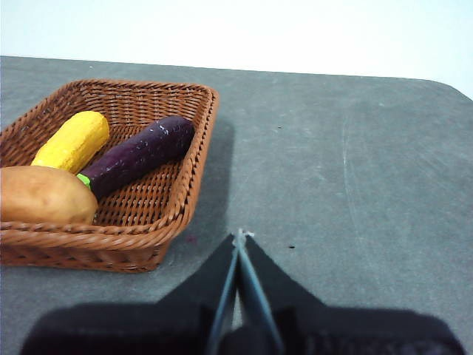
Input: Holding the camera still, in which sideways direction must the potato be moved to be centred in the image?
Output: right
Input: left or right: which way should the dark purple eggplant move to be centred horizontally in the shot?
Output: right
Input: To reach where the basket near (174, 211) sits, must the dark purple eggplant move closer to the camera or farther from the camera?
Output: closer
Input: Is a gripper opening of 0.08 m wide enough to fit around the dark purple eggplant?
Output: yep
